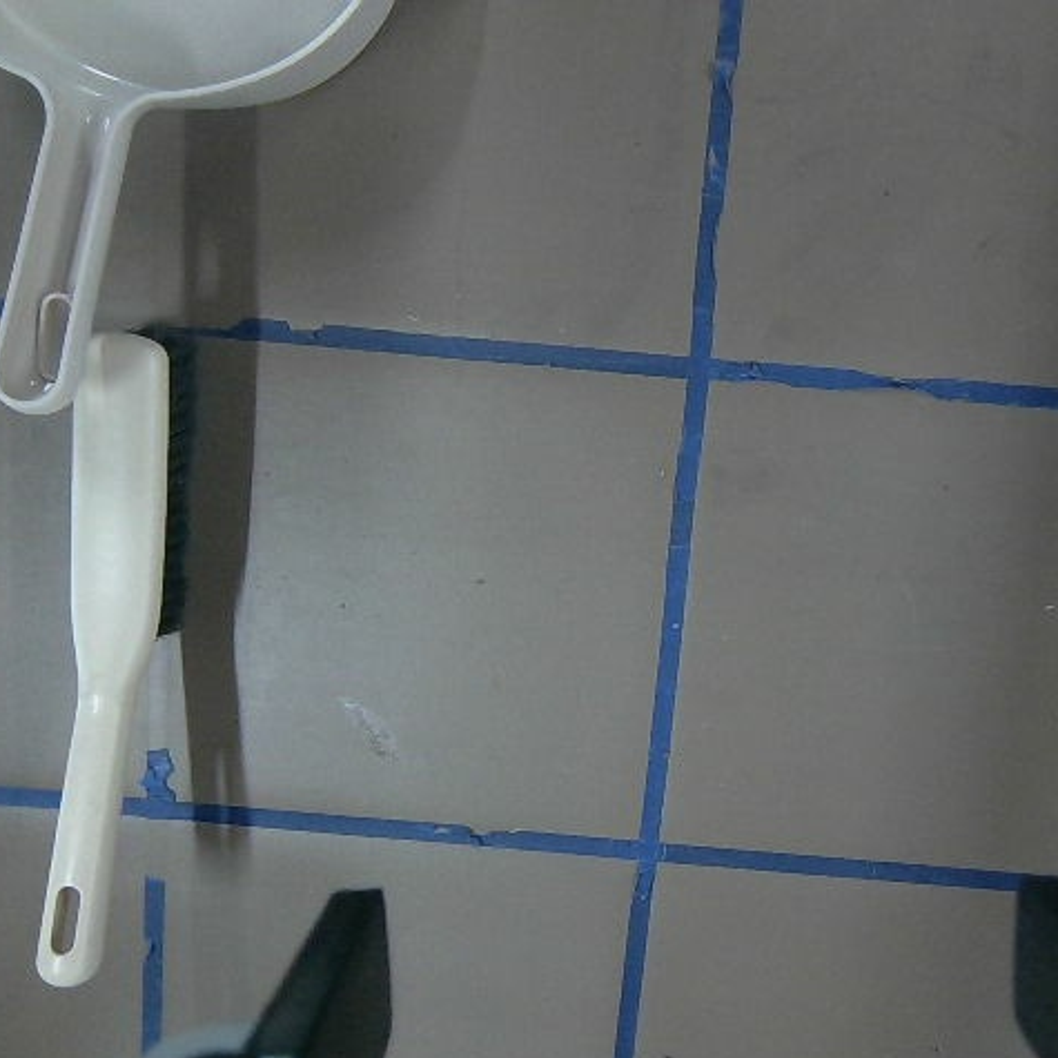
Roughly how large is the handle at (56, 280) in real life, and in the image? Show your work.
Real span ≈ 12.7 cm
Opposite edges: (32, 412), (90, 94)
Apparent span = sqrt((90 - 32)^2 + (412 - 94)^2) = 323 px
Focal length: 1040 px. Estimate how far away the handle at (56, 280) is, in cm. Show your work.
Depth = focal length * real span / apparent span = 1040 * 12.7 / 323 = 40.9 cm
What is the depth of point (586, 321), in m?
0.477
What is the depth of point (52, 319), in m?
0.403
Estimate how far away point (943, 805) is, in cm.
51.2
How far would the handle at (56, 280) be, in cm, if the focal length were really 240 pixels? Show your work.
Depth = focal length * real span / apparent span = 240 * 12.7 / 323 = 9.4 cm
